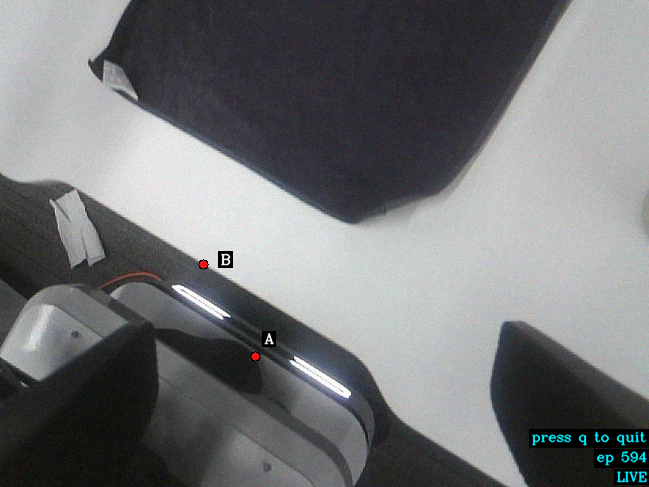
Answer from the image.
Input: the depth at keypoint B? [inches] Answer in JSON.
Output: {"answer_in": 16.8}
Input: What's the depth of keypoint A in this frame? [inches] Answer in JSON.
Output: {"answer_in": 33.2}
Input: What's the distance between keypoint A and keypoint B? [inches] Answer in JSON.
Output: {"answer_in": 17.9}
